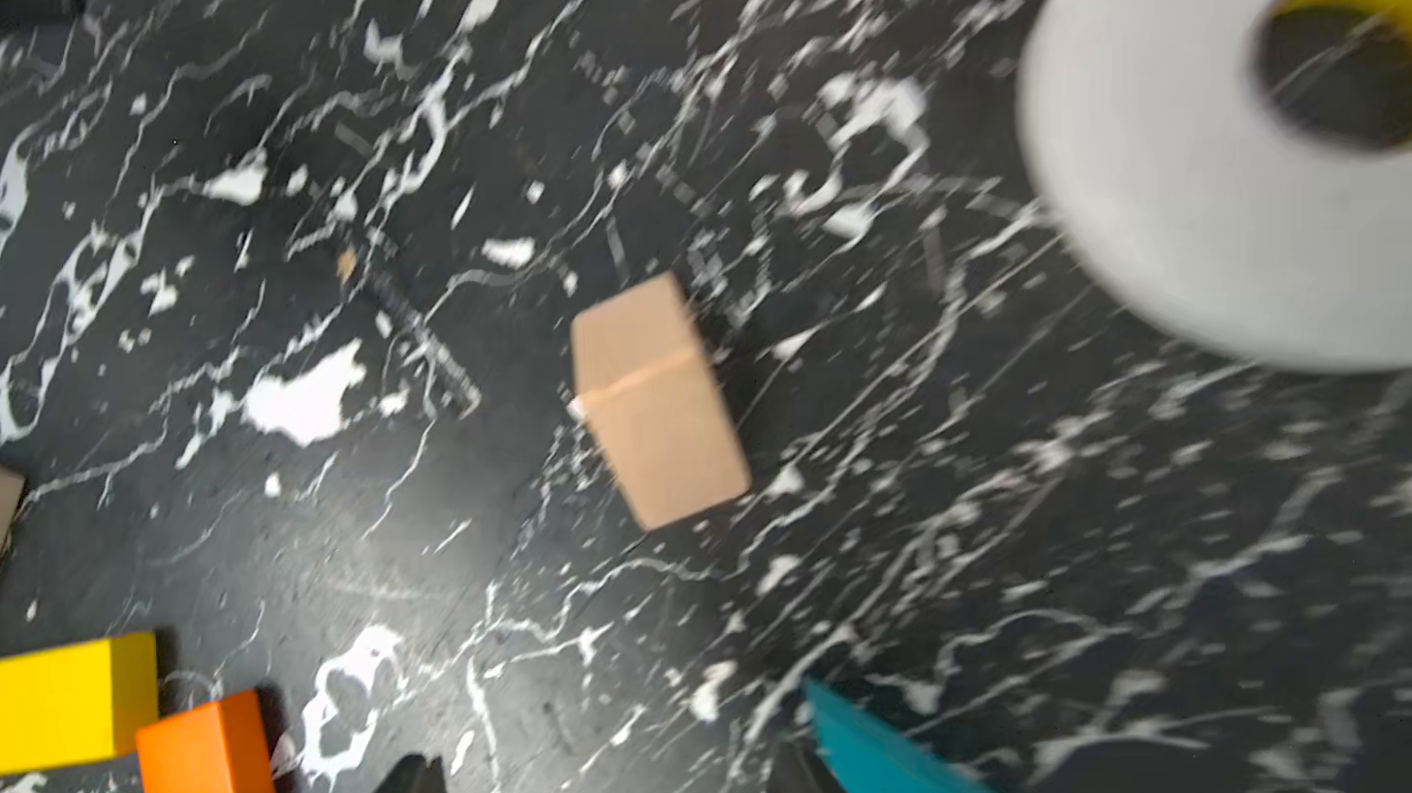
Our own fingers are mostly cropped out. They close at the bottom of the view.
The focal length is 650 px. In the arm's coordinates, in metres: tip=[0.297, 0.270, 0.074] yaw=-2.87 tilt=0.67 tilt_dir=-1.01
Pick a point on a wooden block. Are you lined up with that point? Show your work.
Wooden block: at (51, 709)
Spot straight below the gripper: (675, 688)
Offset right in the picture ≈ -0.176 m
Offset up in the picture ≈ -0.011 m
Picture right, in the arm's axes = (cos(yaw), sin(yaw)) = (cos(-2.87), sin(-2.87)) = (-0.963, -0.268)
Picture up, in the arm's axes = (-sin(yaw), cos(yaw)) = (0.268, -0.963)
Move = offset right × picture right + offset up × picture up = -0.176 × (-0.963, -0.268) + (-0.011) × (0.268, -0.963) = (0.167, 0.058) m
Goal = tip + move = (0.297, 0.270) + (0.167, 0.058) = (0.464, 0.328) m
Distance to move = √(0.167² + 0.058²) = 0.177 m
Lined up (within 0.02 m)? 0.177 ≥ 0.02, so no
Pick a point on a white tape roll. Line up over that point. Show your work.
White tape roll: at (1305, 253)
Spot straight below the gripper: (675, 688)
Offset right in the picture ≈ 0.134 m
Offset up in the picture ≈ 0.088 m
Picture right, in the arm's axes = (cos(yaw), sin(yaw)) = (cos(-2.87), sin(-2.87)) = (-0.963, -0.268)
Picture up, in the arm's axes = (-sin(yaw), cos(yaw)) = (0.268, -0.963)
Move = offset right × picture right + offset up × picture up = 0.134 × (-0.963, -0.268) + 0.088 × (0.268, -0.963) = (-0.105, -0.121) m
Goal = tip + move = (0.297, 0.270) + (-0.105, -0.121) = (0.192, 0.149) m
Distance to move = √((-0.105)² + (-0.121)²) = 0.160 m
Already lined up (within 0.02 m)? 0.160 ≥ 0.02, so no
